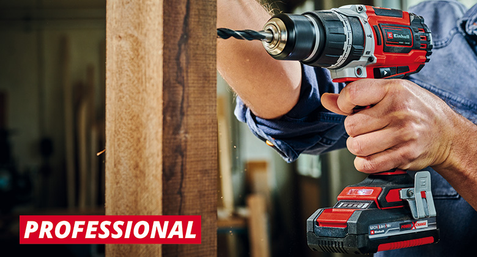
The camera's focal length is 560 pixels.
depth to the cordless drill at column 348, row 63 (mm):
487
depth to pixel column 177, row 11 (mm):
348
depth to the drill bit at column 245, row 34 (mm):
421
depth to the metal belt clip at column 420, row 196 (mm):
512
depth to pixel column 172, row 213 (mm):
350
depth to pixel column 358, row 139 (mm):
499
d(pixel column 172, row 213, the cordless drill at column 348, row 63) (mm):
222
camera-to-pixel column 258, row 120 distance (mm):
606
